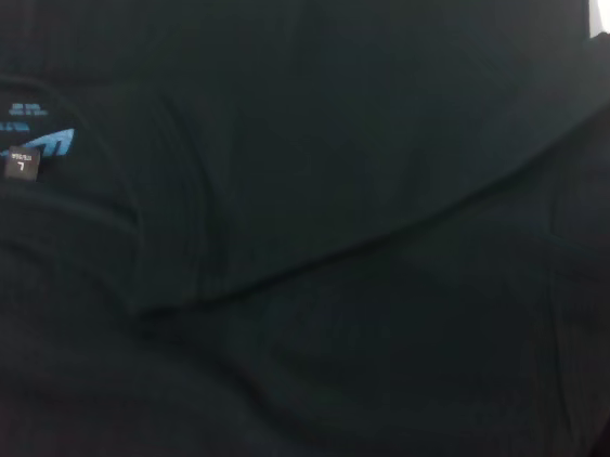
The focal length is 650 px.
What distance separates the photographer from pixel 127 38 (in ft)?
1.05

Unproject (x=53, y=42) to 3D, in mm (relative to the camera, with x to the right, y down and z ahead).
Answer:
(-125, -93, 333)

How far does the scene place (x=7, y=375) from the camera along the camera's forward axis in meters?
0.27

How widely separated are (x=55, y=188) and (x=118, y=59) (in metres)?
0.07

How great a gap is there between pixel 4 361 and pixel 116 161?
0.305ft

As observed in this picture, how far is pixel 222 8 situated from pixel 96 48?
2.56 inches

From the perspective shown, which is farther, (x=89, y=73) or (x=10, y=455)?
(x=89, y=73)

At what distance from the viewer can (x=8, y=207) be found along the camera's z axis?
0.978ft

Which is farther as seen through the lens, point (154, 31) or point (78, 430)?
point (154, 31)

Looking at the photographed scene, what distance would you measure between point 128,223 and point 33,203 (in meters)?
0.05

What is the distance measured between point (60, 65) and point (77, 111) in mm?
33

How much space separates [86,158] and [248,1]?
104mm

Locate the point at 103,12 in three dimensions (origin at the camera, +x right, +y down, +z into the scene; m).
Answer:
(-0.100, -0.108, 0.331)

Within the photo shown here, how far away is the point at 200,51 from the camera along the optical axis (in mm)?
308

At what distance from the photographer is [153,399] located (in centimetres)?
24.8

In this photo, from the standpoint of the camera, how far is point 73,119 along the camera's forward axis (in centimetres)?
30.9

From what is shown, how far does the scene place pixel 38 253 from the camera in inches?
11.35

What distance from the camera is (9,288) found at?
28.3cm

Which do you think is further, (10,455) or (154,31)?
(154,31)

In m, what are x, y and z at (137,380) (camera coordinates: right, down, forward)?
(-0.063, 0.057, 0.252)

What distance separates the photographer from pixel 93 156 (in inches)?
11.74
